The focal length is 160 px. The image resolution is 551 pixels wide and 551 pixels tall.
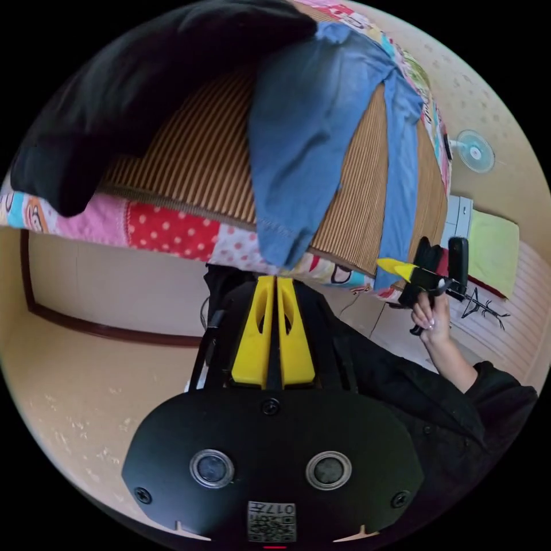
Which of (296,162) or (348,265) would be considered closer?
(296,162)

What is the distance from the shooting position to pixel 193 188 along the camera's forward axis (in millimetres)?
158

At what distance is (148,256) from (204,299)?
474mm

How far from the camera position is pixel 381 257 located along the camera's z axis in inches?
13.91

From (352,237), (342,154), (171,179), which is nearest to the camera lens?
(171,179)

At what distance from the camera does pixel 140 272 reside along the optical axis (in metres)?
0.793

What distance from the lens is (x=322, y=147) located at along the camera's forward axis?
18.9 centimetres

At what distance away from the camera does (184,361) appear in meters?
0.948

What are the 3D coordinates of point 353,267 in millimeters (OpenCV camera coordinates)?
(161, -31, 321)

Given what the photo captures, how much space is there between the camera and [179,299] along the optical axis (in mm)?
986

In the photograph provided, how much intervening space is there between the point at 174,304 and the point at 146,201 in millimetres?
1043

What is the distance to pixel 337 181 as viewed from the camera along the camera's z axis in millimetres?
221

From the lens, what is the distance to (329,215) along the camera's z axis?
24.4cm

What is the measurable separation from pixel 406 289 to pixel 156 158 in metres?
0.906

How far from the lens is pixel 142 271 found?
79.8 centimetres

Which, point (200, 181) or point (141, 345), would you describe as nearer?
point (200, 181)

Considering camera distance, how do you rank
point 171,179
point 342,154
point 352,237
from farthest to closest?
point 352,237 → point 342,154 → point 171,179

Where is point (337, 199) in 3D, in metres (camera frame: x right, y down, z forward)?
(0.099, -0.138, 0.240)

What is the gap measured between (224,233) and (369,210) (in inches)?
11.43

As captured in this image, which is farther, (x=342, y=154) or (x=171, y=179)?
(x=342, y=154)

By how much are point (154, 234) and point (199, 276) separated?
2.955 ft

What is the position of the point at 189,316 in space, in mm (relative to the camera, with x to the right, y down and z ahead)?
(-648, 253, 1066)

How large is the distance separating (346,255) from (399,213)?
25.2 cm
